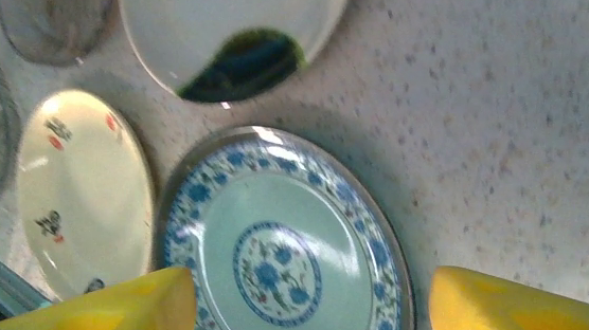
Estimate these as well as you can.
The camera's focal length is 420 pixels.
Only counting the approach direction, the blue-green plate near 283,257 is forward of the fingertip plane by 0.091 m.
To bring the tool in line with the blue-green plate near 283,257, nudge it left.
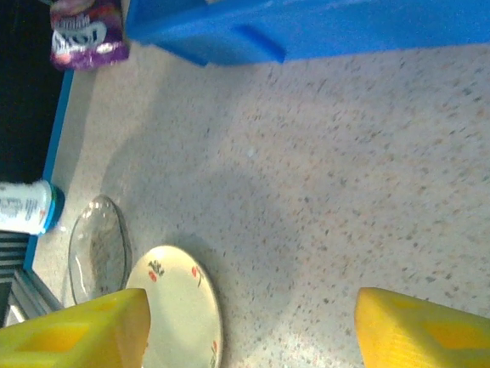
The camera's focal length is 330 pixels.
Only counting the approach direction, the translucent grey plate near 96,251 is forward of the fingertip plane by 0.292 m.
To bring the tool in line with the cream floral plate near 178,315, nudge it left.
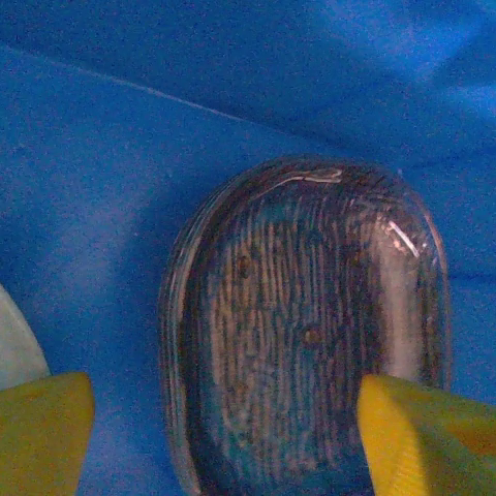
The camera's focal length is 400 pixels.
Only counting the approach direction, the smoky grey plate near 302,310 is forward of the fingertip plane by 0.068 m.
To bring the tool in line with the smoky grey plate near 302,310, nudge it right.
